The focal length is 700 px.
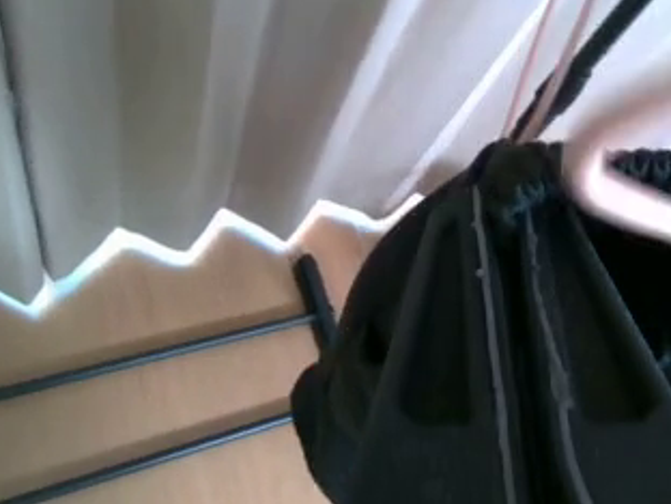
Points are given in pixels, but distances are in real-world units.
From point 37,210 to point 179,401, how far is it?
40.1 cm

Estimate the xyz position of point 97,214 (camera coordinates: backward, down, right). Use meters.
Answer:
(-1.099, -0.056, -0.343)

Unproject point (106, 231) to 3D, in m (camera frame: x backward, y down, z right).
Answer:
(-1.157, -0.033, -0.348)

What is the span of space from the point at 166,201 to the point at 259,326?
320 millimetres

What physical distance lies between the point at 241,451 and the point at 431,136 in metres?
0.619

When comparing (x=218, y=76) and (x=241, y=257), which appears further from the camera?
(x=241, y=257)

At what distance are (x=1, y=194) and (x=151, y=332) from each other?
1.299 feet

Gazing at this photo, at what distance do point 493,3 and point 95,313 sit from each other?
85.0 centimetres

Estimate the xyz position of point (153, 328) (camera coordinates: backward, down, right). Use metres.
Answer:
(-1.295, 0.134, -0.311)

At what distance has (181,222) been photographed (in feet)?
3.997

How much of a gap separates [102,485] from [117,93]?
62.8cm

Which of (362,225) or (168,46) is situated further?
(362,225)

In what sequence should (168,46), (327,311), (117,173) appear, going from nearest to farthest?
(168,46), (117,173), (327,311)

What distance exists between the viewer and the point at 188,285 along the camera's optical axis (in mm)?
1349

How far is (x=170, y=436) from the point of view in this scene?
1211 mm

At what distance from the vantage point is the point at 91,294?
1.299 metres

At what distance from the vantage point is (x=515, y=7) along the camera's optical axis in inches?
34.56

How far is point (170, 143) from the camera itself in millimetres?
979

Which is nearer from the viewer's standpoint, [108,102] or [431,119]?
[108,102]

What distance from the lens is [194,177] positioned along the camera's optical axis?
108.6 centimetres

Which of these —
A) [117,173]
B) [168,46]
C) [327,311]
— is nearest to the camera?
[168,46]

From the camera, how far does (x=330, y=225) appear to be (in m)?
1.444

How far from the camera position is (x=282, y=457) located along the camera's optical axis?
123.3 cm
